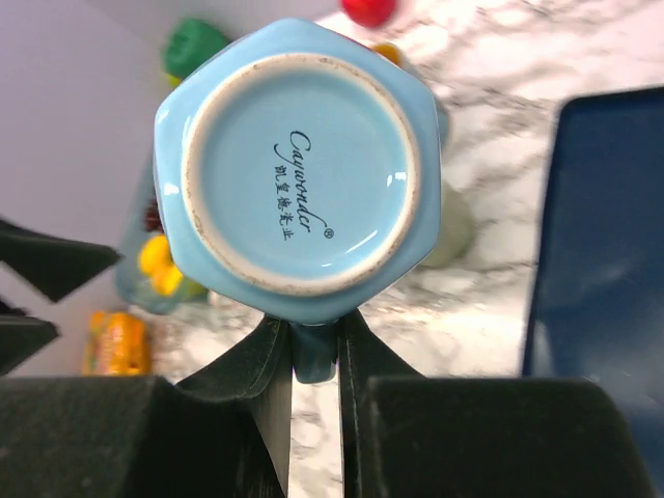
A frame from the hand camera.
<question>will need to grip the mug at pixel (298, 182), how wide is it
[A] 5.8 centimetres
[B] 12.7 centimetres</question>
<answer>[A]</answer>
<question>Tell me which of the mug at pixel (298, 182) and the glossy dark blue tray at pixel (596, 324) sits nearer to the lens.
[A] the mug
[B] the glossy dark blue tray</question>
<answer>[A]</answer>
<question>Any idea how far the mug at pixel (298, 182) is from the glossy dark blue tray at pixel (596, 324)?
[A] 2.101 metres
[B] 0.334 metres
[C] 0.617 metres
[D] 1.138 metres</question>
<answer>[B]</answer>
